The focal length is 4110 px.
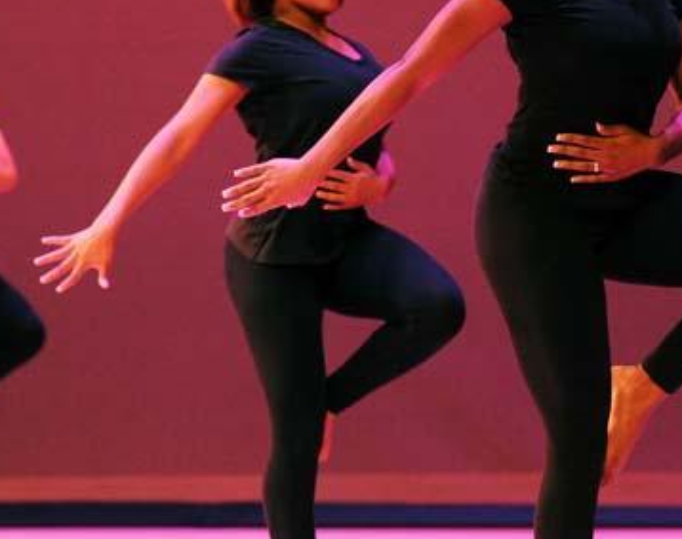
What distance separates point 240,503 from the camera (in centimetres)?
1207

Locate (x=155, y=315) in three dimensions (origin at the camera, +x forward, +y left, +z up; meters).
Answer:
(12.24, 0.55, -0.14)

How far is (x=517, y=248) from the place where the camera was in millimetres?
5756

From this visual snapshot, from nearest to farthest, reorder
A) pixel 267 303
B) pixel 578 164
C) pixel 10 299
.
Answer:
pixel 578 164 < pixel 267 303 < pixel 10 299

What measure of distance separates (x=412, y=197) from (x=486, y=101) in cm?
35

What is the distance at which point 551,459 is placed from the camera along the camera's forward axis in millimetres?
5813

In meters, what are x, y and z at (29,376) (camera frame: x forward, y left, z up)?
(12.34, 0.94, -0.32)

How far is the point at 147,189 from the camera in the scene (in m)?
7.22

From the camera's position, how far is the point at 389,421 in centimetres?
1210

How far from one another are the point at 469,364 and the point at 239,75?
4.65 m

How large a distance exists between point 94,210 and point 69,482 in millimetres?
822

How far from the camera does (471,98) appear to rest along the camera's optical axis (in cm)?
1194

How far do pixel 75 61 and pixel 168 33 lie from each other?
1.00 feet

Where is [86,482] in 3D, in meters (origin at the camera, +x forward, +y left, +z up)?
(12.29, 0.76, -0.64)

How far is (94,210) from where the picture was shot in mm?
12243

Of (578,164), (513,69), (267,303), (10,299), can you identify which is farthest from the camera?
(513,69)

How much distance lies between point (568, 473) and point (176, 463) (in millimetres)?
6539

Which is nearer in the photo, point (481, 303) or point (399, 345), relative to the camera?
point (399, 345)

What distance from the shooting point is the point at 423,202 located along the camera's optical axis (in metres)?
12.0

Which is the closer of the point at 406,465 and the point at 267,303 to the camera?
the point at 267,303

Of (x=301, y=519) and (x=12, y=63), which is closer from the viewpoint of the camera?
(x=301, y=519)

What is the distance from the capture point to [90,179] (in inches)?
480

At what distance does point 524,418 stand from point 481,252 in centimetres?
617
